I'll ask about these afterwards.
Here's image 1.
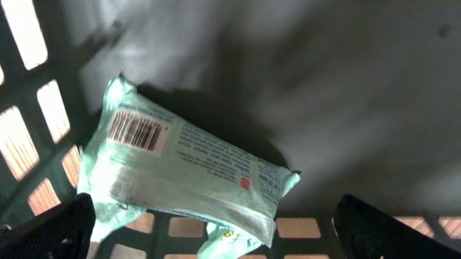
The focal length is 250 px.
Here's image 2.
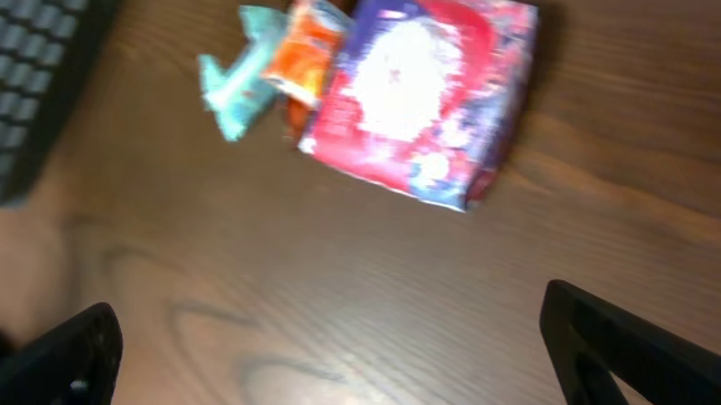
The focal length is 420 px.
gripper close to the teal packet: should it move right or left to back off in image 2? Right.
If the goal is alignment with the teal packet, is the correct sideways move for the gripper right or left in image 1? Left.
